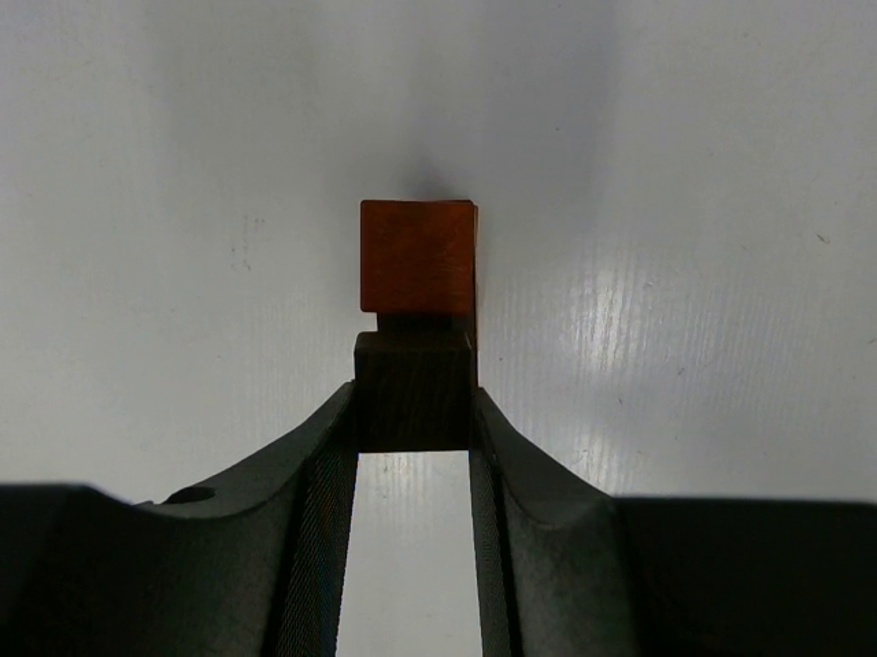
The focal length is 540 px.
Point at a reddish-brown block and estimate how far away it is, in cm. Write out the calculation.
Pixel: (418, 242)
Edge pixels: (361, 258), (473, 258)
Size in the image = 473 - 361 = 112 px
Physical size ≈ 3.0 cm
Depth = focal length * physical size / size in the image = 540 * 3.0 / 112 = 14.5 cm
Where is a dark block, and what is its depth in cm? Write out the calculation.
Pixel: (413, 396)
Edge pixels: (413, 333), (413, 451)
Size in the image = 451 - 333 = 118 px
Physical size ≈ 3.2 cm
Depth = focal length * physical size / size in the image = 540 * 3.2 / 118 = 14.6 cm
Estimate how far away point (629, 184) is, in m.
0.248
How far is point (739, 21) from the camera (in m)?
0.231
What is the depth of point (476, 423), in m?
0.121
